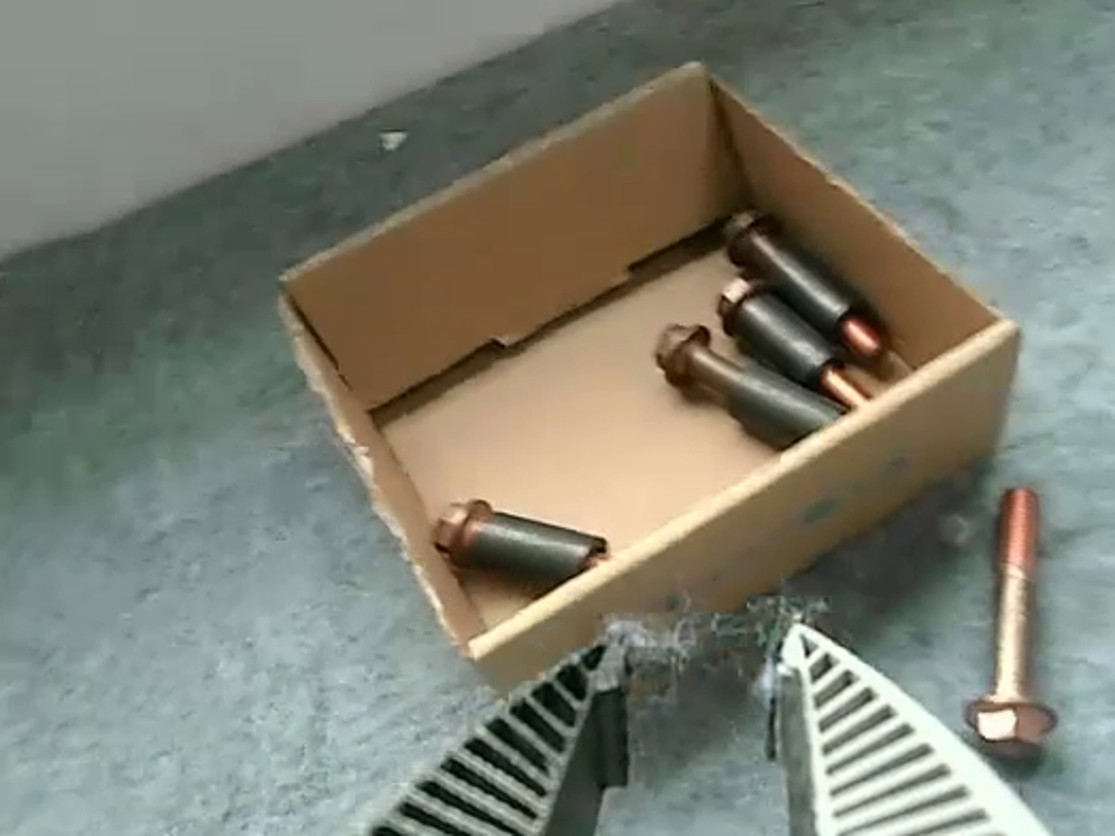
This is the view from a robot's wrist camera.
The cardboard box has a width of 6 in.
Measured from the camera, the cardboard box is 12 in away.
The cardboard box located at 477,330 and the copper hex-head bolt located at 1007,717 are 8 in apart.
